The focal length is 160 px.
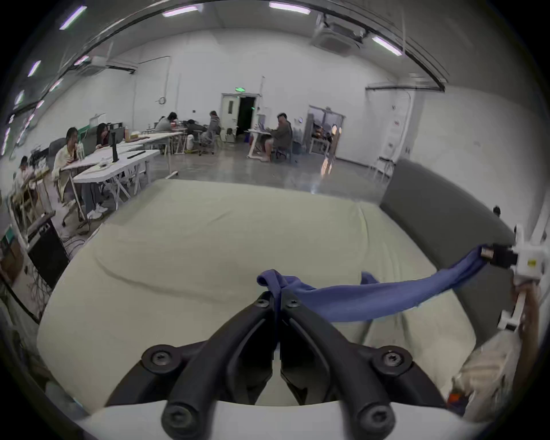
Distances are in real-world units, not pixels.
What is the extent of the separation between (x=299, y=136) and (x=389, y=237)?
6065 millimetres

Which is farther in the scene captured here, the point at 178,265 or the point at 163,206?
the point at 163,206

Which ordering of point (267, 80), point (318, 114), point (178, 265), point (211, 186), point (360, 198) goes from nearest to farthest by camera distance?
point (178, 265)
point (211, 186)
point (360, 198)
point (267, 80)
point (318, 114)

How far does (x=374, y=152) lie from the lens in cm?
662.6

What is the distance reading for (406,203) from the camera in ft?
3.285

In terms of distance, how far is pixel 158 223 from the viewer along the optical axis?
66.9 cm

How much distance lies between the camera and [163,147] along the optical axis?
360.8 centimetres

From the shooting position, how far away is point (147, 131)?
12.315 feet

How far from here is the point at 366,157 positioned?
22.298 feet

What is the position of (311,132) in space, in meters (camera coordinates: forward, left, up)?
(6.159, -1.541, 3.732)

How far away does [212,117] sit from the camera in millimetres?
3887

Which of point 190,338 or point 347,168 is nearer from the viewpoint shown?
point 190,338

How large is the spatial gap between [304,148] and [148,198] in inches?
238.43

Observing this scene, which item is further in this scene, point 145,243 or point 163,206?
point 163,206

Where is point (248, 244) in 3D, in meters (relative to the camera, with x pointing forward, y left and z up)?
(0.669, 0.113, -0.101)

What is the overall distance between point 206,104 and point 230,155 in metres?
3.370

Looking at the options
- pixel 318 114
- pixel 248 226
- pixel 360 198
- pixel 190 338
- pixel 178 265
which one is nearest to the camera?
pixel 190 338

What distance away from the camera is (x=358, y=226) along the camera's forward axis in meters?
0.947

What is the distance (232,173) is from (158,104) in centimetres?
604.7

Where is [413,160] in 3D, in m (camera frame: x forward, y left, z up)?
(5.175, -6.092, 2.650)

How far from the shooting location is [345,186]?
11.593 ft

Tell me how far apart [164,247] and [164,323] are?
323mm

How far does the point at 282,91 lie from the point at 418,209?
260.26 inches
